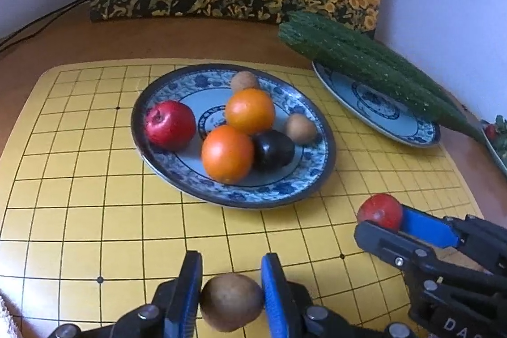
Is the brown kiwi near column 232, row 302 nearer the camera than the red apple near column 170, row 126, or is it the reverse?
The brown kiwi
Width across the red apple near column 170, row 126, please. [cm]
3.2cm
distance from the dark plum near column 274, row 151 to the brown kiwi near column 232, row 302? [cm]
9.5cm
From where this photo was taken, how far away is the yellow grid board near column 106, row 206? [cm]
15.0cm
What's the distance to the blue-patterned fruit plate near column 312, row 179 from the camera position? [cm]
17.5cm
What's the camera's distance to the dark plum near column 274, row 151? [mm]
163mm
